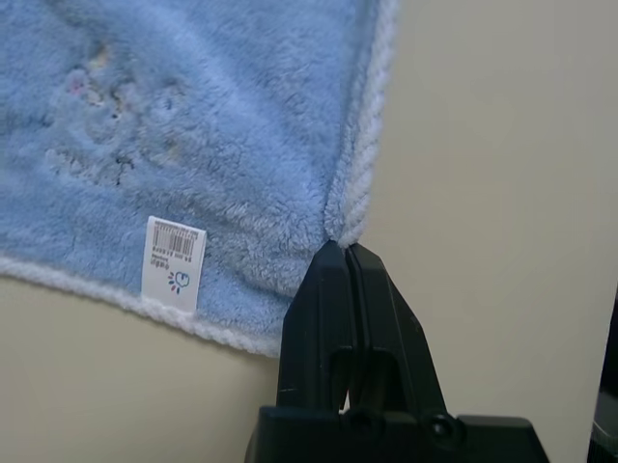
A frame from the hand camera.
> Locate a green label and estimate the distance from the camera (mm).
I don't see a green label.
